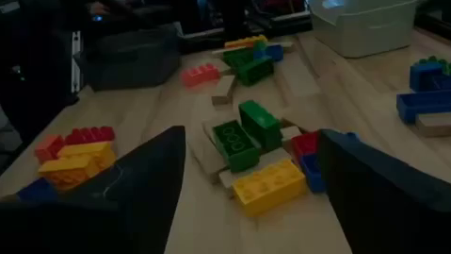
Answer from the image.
<question>From the middle of the image, which direction, right or left, should a sideways sweep go so that it meets the small blue brick seen at (310, 165) on its way to the border?</question>
<answer>Right</answer>
<question>Suppose a robot labels objects in order along a horizontal pass, and the small blue brick seen at (310, 165) gets a later label than the green brick seen at (236, 147). Did it start at the right or left?</question>
<answer>Left</answer>
<question>Would nudging the camera leftward bring the white bin seen at (362, 17) closer to the middle of the view?</question>
<answer>No</answer>
<question>Of the two sideways gaps around the white bin seen at (362, 17), is the gap to the left border the smaller one?</question>
<answer>No</answer>
